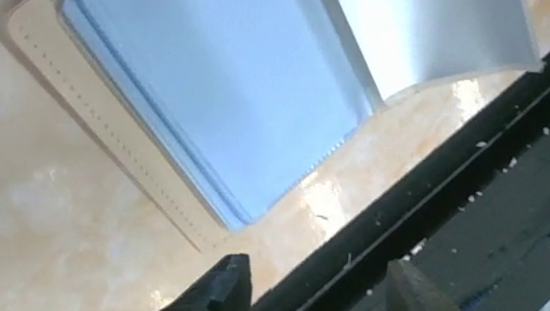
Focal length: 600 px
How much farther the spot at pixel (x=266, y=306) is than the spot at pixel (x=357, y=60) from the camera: 36 mm.
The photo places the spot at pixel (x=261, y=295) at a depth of 236 mm.
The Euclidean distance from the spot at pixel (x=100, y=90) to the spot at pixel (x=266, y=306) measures 115 mm.
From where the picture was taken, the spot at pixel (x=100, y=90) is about 178 mm away.
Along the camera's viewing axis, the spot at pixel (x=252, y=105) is 194 mm out.
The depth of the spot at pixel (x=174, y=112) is 181 mm.
